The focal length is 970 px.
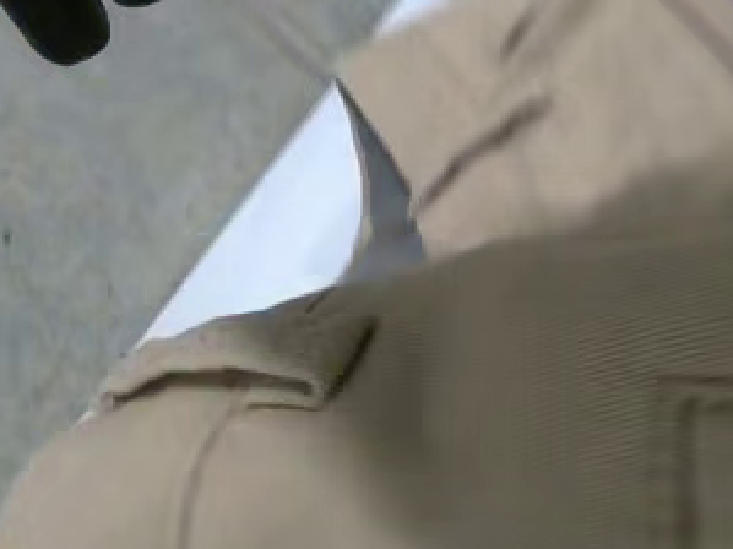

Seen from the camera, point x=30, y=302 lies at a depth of 59 centimetres.
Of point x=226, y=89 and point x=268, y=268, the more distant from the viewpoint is point x=226, y=89.
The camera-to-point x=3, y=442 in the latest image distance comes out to 59 centimetres.
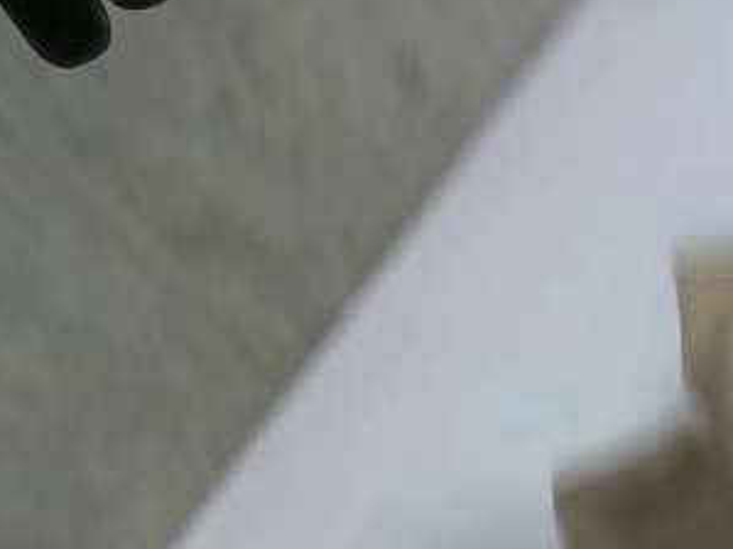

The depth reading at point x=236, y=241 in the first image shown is 58 centimetres.
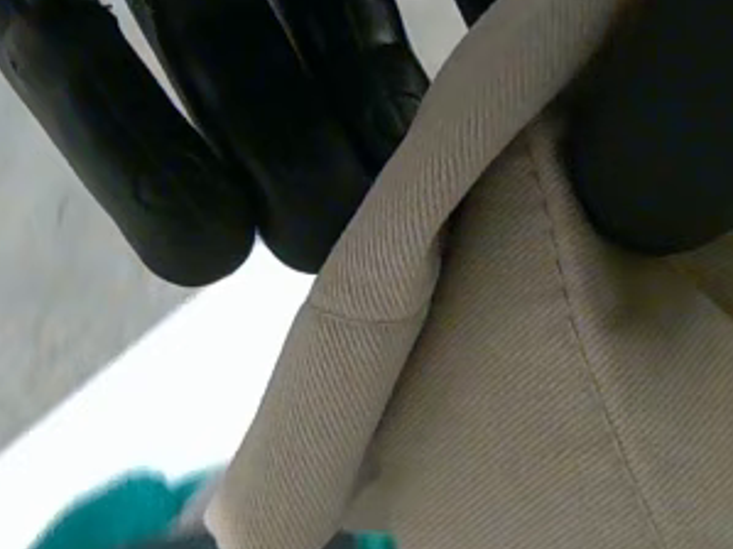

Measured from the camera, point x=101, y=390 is 64 centimetres away.
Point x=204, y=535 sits 31 centimetres from the camera.
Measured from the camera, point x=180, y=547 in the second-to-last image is 58 centimetres away.
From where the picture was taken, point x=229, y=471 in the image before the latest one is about 60 centimetres away.
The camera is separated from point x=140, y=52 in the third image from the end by 60 centimetres.
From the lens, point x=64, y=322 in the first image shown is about 60 centimetres away.
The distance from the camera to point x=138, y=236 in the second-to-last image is 58 centimetres.
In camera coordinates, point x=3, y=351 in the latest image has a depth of 63 centimetres.
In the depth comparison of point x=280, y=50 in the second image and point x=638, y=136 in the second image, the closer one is point x=638, y=136 in the second image.
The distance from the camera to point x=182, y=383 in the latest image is 59 centimetres.
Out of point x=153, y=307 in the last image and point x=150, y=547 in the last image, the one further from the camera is point x=153, y=307 in the last image.
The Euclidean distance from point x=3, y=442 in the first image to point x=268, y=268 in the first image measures 21 centimetres.
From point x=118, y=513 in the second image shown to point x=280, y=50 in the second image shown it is 30 centimetres.
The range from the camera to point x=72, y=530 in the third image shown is 40 centimetres.
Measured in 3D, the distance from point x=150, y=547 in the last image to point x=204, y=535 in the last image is 2 centimetres.
